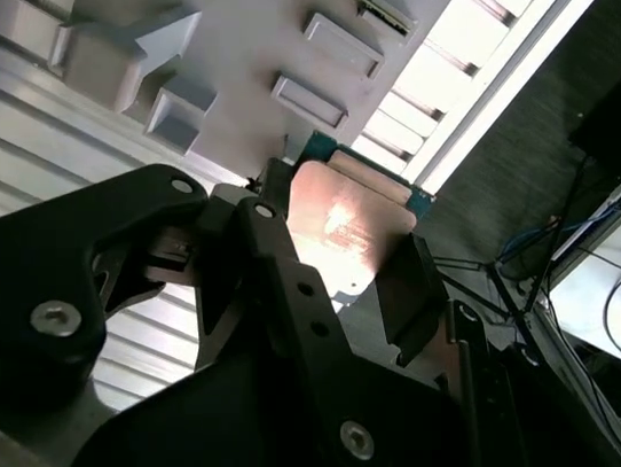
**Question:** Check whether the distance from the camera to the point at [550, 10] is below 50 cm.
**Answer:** Yes.

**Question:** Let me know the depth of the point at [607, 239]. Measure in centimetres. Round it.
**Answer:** 123

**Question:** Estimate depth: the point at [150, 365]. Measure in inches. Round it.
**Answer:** 20

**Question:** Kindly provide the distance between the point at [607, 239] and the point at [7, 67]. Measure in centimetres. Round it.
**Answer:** 137

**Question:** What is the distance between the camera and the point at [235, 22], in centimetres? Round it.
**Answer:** 32

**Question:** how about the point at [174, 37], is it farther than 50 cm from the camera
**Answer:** No.

